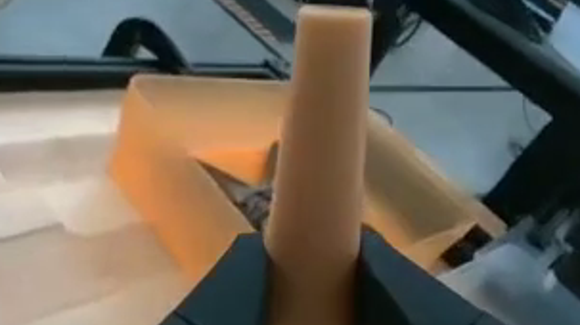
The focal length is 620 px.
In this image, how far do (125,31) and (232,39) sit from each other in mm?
2777

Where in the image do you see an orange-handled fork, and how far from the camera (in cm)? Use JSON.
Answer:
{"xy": [322, 90], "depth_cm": 9.2}

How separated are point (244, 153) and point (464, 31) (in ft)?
1.876

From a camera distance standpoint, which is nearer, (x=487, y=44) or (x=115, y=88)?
(x=115, y=88)

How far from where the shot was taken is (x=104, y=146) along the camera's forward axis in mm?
441

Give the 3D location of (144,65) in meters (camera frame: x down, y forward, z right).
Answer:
(-0.086, 0.541, -0.129)

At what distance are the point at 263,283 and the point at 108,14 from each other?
9.480 feet

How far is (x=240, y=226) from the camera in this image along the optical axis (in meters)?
0.346

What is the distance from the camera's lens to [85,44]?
241.9 centimetres

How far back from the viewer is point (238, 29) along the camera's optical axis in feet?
11.230

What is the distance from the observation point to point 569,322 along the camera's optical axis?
0.512 m

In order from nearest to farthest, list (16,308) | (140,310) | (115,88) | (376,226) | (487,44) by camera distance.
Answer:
(16,308)
(140,310)
(115,88)
(376,226)
(487,44)

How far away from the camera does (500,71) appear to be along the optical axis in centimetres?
95.1

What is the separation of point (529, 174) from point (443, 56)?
12.938 ft

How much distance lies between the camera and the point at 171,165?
0.378 meters

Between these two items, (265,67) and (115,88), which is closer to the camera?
(115,88)

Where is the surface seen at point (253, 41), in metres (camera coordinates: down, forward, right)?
(-0.670, 3.403, -0.206)

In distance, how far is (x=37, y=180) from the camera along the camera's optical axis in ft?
1.236
